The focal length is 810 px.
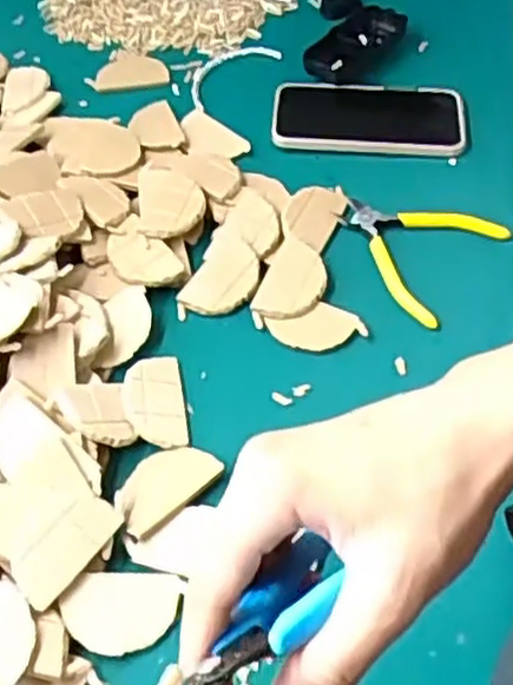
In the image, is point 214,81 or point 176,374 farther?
point 214,81

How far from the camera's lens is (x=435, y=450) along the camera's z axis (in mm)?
259

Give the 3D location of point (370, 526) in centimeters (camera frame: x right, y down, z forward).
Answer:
(3.3, 5.3, 24.7)

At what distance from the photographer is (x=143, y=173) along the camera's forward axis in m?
0.654

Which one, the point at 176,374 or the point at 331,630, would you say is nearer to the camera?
the point at 331,630

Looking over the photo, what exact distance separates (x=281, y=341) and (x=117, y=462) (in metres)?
0.146

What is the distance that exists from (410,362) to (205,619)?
0.348 metres

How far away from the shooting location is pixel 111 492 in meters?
0.525

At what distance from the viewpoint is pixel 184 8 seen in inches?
31.11

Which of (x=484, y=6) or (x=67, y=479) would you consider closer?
(x=67, y=479)

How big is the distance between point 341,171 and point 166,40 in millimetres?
236

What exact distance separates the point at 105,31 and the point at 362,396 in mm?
462

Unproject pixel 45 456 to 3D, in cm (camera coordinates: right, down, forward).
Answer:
(-13.0, 6.9, 50.5)

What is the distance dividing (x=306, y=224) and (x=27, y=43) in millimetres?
369

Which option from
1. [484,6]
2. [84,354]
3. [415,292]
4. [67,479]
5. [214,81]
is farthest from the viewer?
[484,6]

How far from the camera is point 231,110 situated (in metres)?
0.708

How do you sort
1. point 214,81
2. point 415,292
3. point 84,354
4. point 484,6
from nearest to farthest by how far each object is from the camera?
1. point 84,354
2. point 415,292
3. point 214,81
4. point 484,6

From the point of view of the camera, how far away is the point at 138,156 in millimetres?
675

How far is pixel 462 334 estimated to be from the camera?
586 millimetres

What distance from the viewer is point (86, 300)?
1.890 ft

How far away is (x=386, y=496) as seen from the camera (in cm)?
25.0

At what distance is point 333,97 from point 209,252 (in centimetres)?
21.0

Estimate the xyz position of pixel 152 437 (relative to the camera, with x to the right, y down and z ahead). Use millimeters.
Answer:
(-69, 62, 541)
